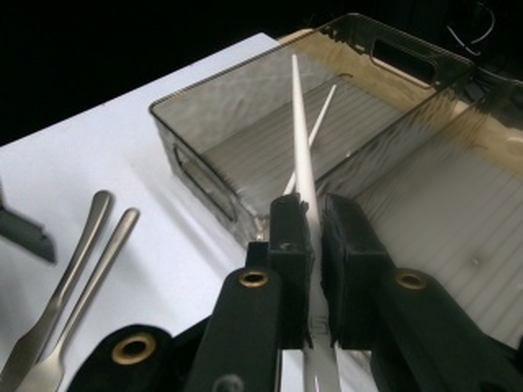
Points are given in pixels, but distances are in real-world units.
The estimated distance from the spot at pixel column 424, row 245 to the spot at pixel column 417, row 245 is 0.005 m.
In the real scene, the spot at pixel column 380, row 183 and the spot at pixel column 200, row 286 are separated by 0.157 m, point to point.
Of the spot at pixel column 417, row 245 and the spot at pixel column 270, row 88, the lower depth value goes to the spot at pixel column 417, row 245.
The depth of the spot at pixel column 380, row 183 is 0.245 m.
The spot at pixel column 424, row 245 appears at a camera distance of 0.286 m.
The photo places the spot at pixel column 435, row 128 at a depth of 0.340 m.
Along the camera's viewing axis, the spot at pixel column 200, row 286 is 0.281 m out.
